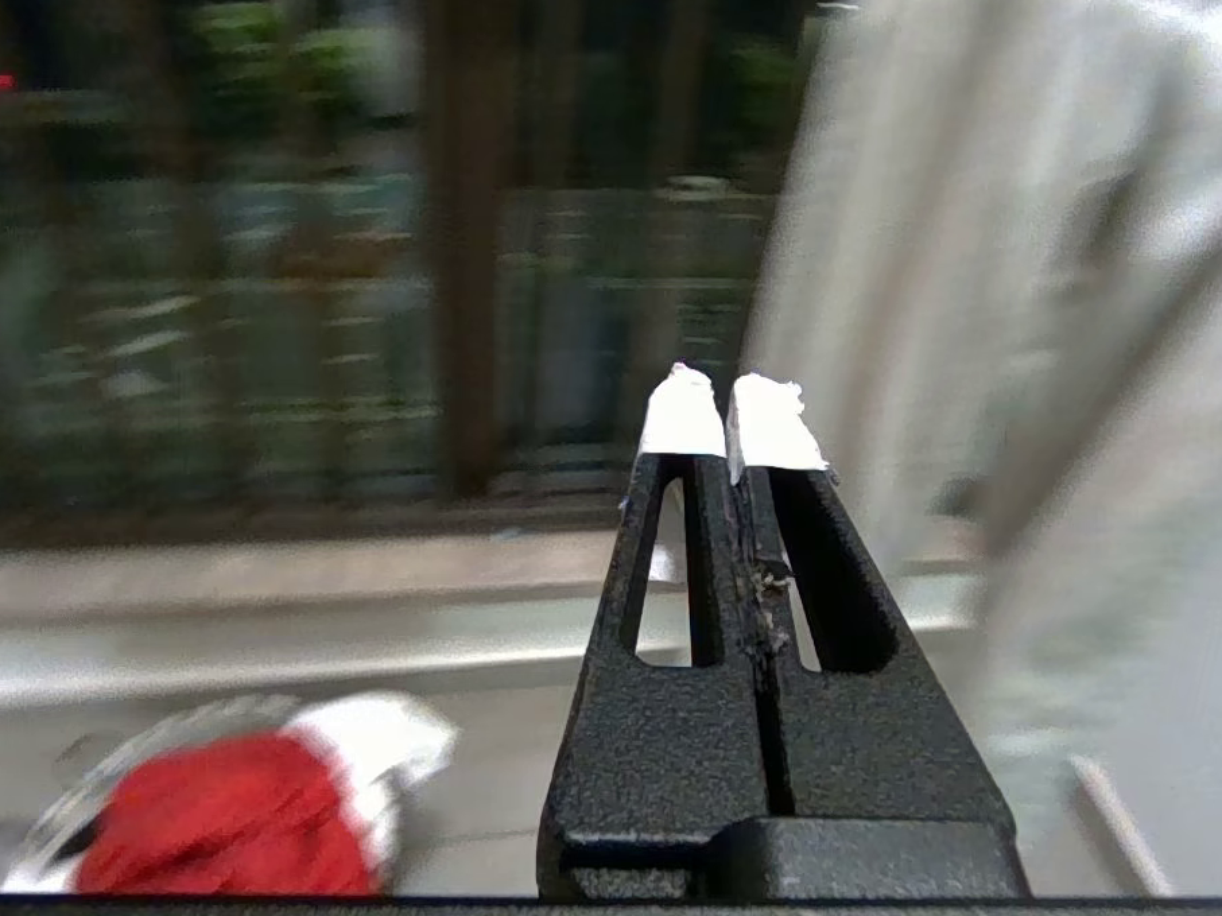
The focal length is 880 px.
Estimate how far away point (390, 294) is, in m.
1.079
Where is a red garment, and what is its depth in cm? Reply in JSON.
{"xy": [220, 823], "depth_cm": 76.5}
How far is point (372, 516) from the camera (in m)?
1.244
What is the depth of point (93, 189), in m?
0.941
